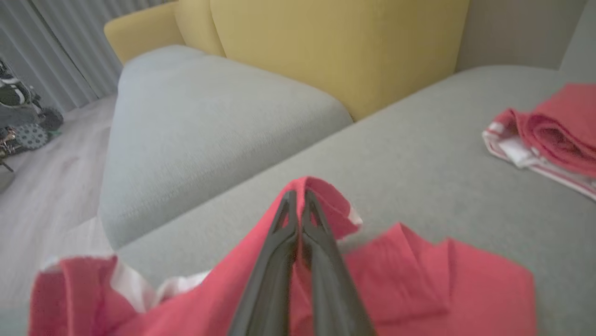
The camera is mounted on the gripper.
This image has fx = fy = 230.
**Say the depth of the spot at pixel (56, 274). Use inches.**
5.2

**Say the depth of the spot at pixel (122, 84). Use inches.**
46.3

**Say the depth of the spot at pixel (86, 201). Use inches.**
40.8

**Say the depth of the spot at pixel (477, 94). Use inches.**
13.8

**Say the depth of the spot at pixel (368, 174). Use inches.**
10.0

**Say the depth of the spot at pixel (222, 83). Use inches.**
27.0

